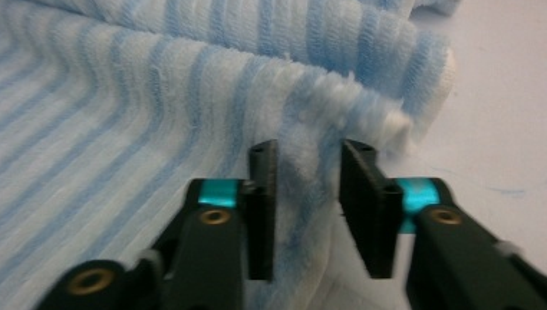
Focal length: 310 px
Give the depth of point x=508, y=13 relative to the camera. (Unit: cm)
17.4
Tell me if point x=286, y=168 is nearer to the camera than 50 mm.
No.
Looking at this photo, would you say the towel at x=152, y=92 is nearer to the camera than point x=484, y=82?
Yes.
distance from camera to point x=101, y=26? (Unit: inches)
5.0
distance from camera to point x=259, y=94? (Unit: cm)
10.1
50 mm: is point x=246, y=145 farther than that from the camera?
Yes.
